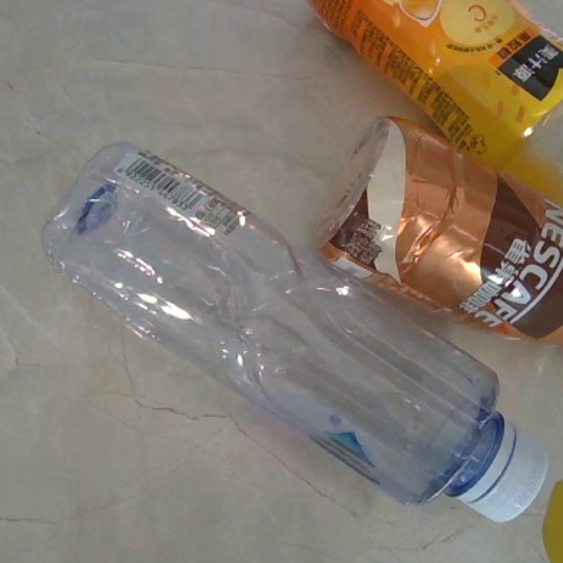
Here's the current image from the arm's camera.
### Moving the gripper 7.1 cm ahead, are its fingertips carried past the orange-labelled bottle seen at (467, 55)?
nope

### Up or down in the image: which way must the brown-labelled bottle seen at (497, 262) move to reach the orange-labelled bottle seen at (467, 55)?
up

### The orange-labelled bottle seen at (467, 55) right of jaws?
yep

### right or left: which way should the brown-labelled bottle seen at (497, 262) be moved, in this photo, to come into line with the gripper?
left

